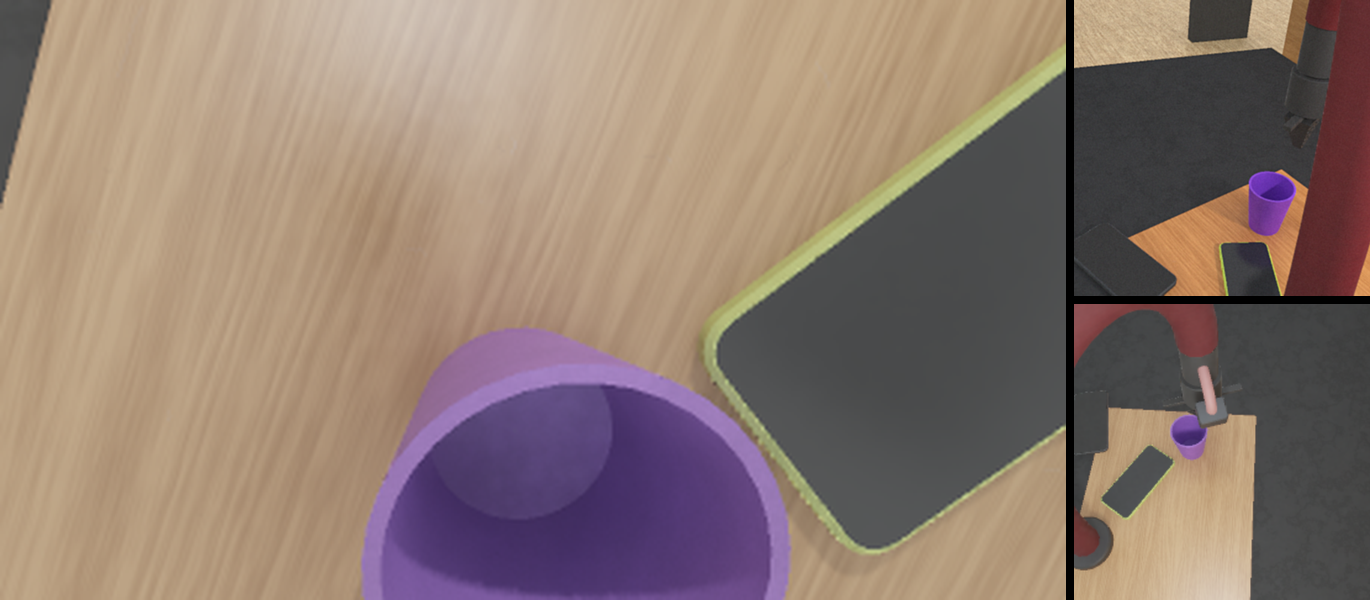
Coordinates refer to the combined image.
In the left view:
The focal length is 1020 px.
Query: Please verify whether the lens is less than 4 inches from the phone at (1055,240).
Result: no
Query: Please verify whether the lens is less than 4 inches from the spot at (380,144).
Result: no
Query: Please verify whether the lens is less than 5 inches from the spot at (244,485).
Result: no
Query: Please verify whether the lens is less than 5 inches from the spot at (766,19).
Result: no
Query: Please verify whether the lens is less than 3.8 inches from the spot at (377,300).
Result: no
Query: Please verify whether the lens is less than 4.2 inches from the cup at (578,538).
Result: no
